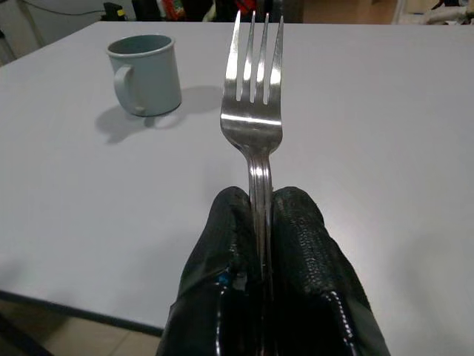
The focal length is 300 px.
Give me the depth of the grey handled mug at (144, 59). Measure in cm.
Roughly 32.5 centimetres.
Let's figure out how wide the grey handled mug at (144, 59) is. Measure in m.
That'd be about 0.075 metres.
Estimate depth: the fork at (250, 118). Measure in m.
Around 0.120 metres.
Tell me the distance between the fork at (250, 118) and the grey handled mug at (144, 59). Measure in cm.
~25.1 centimetres
